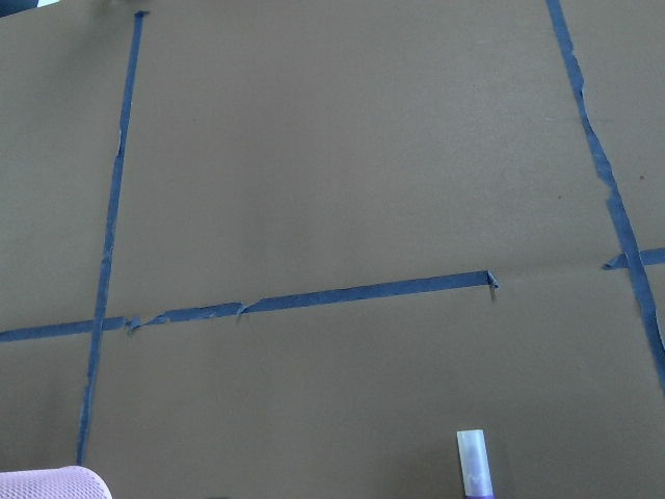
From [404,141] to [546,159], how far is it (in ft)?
0.349

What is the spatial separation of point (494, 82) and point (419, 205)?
0.122 meters

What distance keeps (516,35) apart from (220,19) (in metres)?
0.288

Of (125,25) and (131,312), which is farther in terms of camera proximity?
(125,25)

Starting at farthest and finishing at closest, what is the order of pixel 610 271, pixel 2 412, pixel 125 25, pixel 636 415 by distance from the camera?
pixel 125 25
pixel 2 412
pixel 610 271
pixel 636 415

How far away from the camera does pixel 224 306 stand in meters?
0.371

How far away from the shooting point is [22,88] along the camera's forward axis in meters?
0.524

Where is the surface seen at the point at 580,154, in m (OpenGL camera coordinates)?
(0.179, 0.068, -0.349)

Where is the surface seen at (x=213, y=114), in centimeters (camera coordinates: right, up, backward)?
(-11.1, 12.3, -44.5)

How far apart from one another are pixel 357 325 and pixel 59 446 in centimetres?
24.3

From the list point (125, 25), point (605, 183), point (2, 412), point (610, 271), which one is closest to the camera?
point (610, 271)

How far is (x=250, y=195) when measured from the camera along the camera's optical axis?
403 millimetres

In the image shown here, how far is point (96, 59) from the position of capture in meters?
0.513

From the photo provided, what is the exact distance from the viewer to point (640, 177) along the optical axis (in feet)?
1.090

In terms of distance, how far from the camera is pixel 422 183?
0.370m

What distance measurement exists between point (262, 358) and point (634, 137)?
1.021ft

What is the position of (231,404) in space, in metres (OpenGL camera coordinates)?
(-0.073, -0.112, -0.341)

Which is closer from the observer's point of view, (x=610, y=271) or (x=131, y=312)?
(x=610, y=271)

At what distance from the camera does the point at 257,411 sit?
0.336 m

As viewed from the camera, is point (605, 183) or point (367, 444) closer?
point (367, 444)

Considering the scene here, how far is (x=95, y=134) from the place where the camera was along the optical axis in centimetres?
47.3

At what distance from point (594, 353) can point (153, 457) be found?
30.5 cm

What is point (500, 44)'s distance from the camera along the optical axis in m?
0.400
